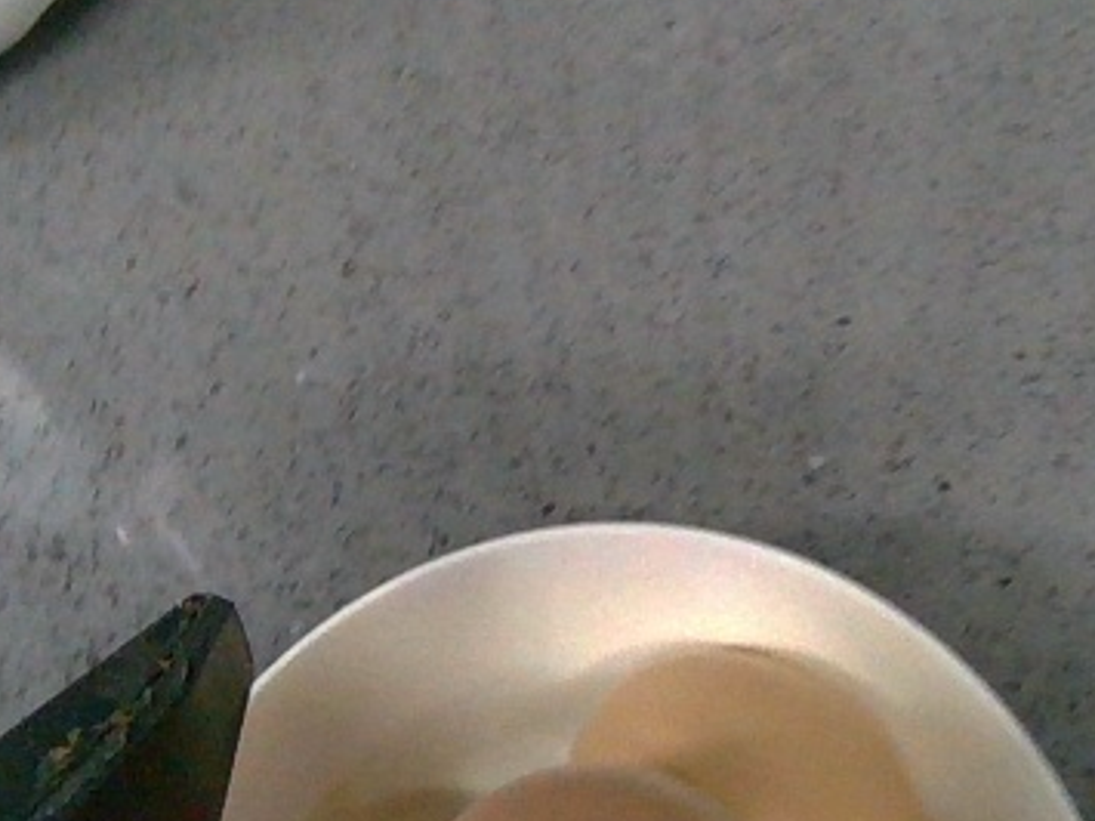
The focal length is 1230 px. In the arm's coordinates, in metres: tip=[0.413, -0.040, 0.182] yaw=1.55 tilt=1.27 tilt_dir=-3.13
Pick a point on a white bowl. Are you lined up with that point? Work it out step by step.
White bowl: pixel (458, 677)
Spot straight below the gripper: (733, 779)
Error right in the image ≈ -0.039 m
Error up in the image ≈ 0.033 m
Image right, in the arm's axes = (cos(yaw), sin(yaw)) = (cos(1.55), sin(1.55)) = (0.021, 1.000)
Image up, in the arm's axes = (-sin(yaw), cos(yaw)) = (-1.000, 0.021)
Move = error right · image right + error up · image up = -0.039 · (0.021, 1.000) + 0.033 · (-1.000, 0.021) = (-0.034, -0.038) m
New position = tip + move = (0.413, -0.040) + (-0.034, -0.038) = (0.379, -0.078) m
Length of the move = √((-0.034)² + (-0.038)²) = 0.051 m
Lined up (within 0.02 m)? 0.051 ≥ 0.02, so no
